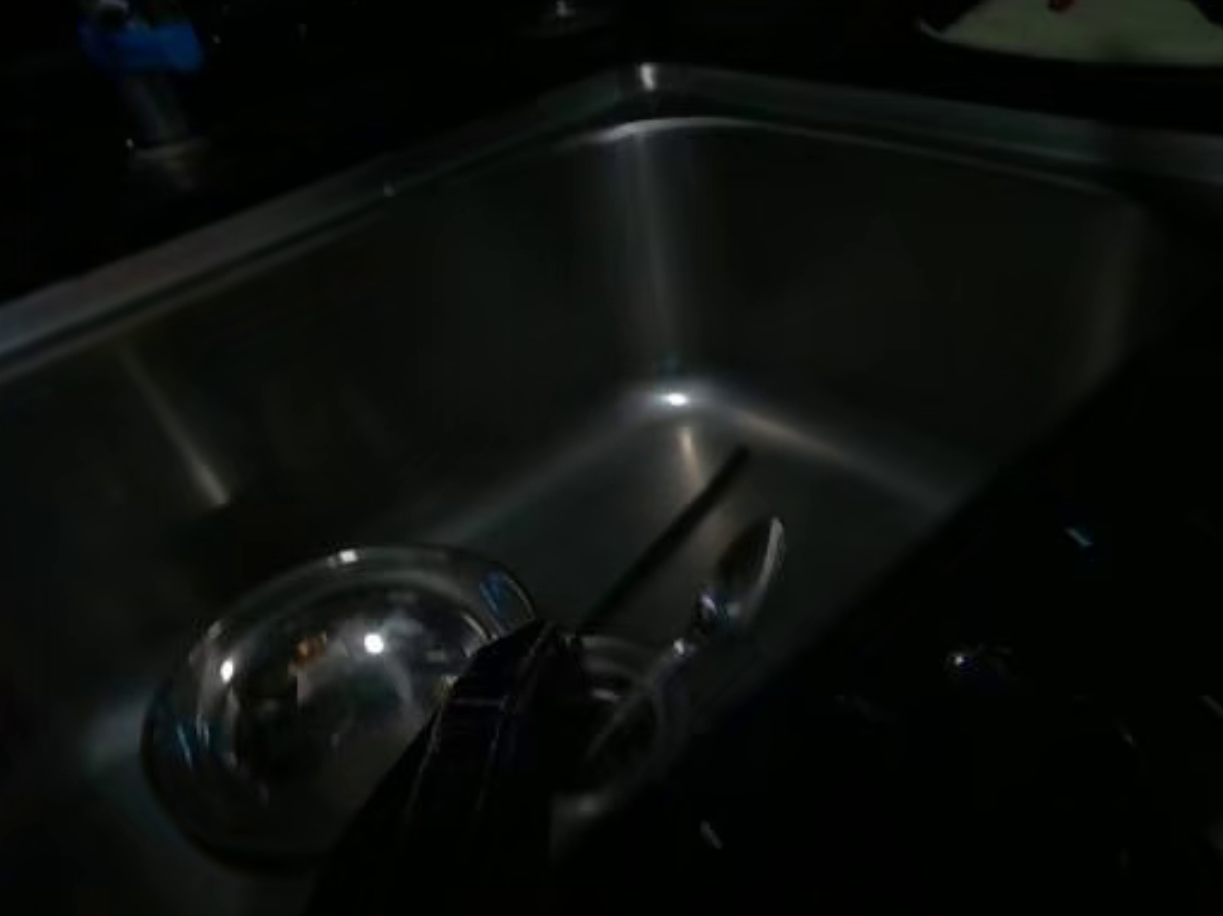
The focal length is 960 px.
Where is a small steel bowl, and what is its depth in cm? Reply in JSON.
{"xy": [329, 701], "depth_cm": 43.8}
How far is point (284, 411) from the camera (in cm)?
47.9
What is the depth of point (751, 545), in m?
0.47
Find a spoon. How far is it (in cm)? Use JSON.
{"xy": [727, 579], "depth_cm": 47.5}
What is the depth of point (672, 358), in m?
0.60
